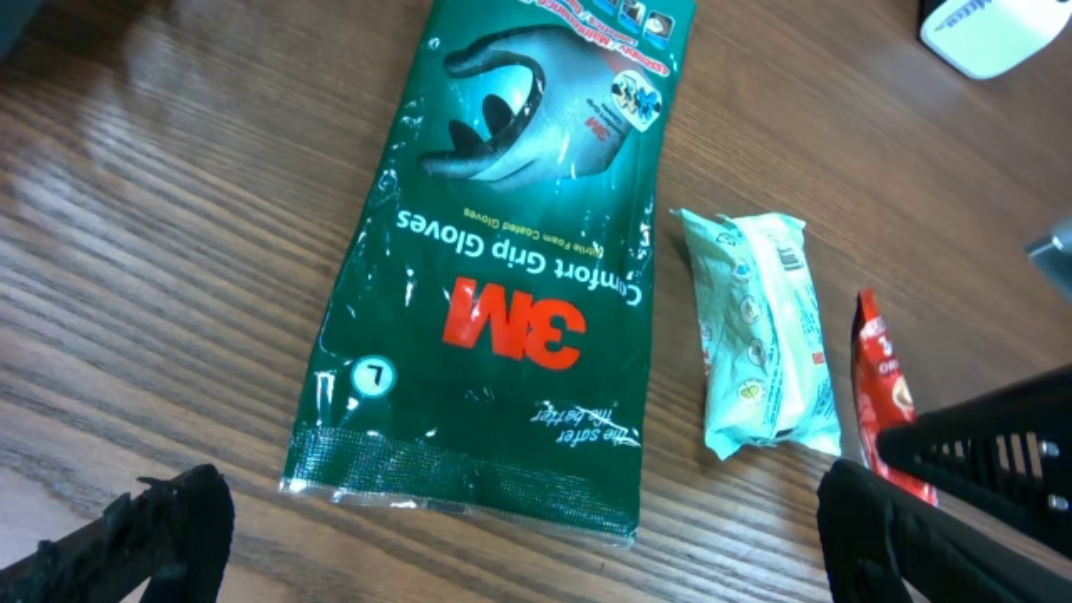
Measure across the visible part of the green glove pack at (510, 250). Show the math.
Physical size ≈ 13.1 cm
Endpoints: (359, 227), (652, 272)
Size in the image = √((652 − 359)² + (272 − 227)²) = 296 px
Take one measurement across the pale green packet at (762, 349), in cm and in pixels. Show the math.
Physical size ≈ 10.8 cm
Endpoints: (748, 218), (773, 444)
Size in the image = √((773 − 748)² + (444 − 218)²) = 227 px
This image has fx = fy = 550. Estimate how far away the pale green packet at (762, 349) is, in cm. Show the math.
Depth = focal length × physical size / size in the image = 550 × 10.8 / 227 = 26.2 cm
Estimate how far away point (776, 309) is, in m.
0.247
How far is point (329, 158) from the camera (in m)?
0.228
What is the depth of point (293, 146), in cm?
22.4
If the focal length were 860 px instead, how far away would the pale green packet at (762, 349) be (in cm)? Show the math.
Depth = focal length × physical size / size in the image = 860 × 10.8 / 227 = 40.9 cm
